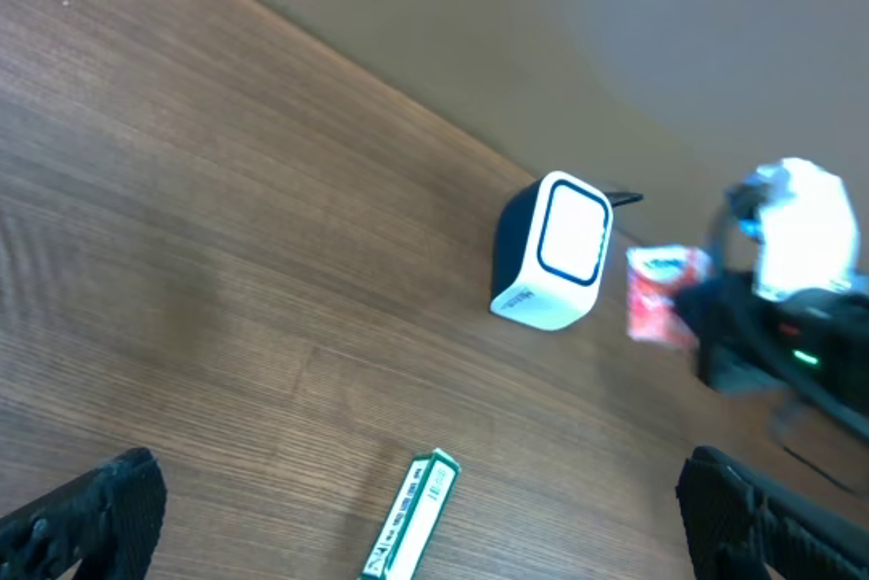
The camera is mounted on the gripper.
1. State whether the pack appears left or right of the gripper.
Right
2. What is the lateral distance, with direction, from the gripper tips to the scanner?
Right: 0.113 metres
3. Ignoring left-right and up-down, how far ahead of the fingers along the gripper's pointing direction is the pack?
0.288 metres
